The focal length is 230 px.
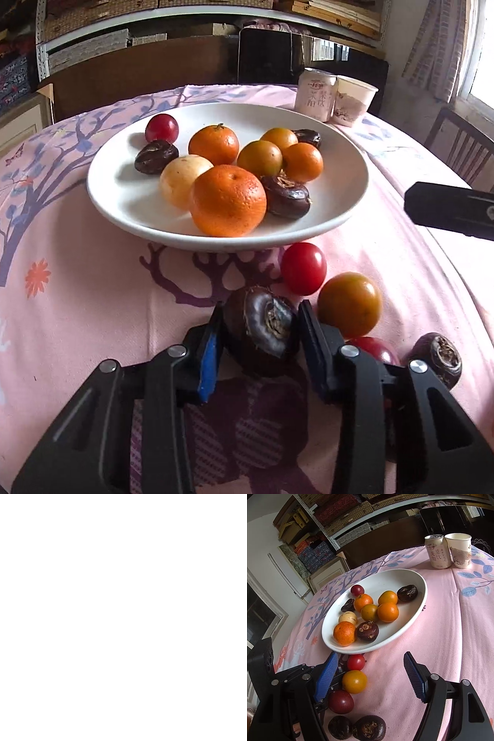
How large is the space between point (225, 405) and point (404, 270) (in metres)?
0.16

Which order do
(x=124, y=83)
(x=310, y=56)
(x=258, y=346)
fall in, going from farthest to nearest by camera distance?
(x=310, y=56) → (x=124, y=83) → (x=258, y=346)

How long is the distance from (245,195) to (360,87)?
1.043ft

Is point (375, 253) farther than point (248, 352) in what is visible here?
Yes

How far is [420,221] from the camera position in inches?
2.92

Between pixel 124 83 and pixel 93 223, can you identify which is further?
pixel 124 83

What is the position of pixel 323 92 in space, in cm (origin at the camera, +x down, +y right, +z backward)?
(-24.1, 11.3, -29.1)

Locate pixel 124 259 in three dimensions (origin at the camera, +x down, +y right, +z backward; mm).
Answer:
(8, -84, -145)

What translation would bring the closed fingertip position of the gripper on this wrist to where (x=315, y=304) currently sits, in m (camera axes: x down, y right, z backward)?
(-0.002, 0.033, -0.005)

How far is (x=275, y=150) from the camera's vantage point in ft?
0.56

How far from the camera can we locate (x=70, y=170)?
21.2 centimetres

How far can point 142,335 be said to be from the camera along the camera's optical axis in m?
0.12

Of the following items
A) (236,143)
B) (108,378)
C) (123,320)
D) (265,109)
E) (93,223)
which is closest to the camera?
(108,378)

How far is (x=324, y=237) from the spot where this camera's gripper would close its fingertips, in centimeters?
7.8

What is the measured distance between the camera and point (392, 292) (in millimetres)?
142

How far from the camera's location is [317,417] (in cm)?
9.2

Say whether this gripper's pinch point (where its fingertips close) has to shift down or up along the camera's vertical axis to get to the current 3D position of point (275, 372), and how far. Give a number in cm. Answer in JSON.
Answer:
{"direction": "down", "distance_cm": 2.1}

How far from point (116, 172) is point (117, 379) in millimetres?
185

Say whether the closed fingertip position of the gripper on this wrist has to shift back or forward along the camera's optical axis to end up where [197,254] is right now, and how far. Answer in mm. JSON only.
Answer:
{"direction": "forward", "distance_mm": 22}

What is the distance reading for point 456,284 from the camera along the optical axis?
0.14 meters

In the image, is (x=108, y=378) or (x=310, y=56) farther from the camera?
(x=310, y=56)

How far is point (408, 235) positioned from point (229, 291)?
0.17 m

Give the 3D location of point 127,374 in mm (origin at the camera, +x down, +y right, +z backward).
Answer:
(47, -46, -70)

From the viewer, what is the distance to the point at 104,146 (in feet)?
0.60

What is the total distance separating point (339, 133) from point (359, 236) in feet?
0.42

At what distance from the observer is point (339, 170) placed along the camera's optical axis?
205mm

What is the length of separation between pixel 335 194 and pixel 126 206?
6.72 inches
